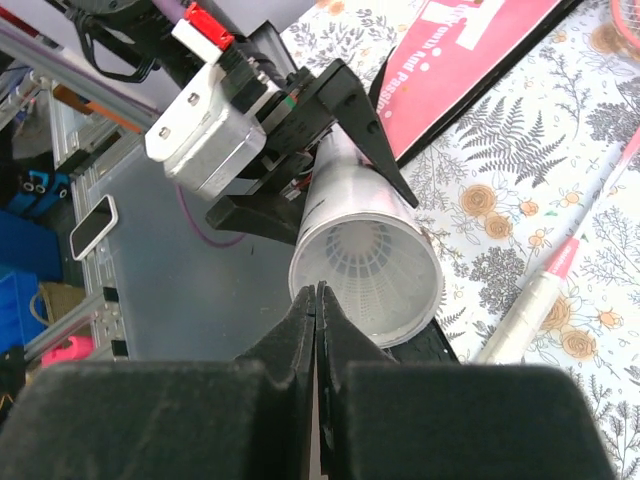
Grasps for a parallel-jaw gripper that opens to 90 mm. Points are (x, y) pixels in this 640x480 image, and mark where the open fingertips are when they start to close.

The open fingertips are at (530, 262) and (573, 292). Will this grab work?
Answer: Yes

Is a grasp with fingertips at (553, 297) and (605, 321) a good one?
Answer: No

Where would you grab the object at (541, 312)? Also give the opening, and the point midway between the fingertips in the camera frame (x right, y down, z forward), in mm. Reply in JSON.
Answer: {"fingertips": [[530, 260], [576, 285]], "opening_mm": 48, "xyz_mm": [242, 29, 406]}

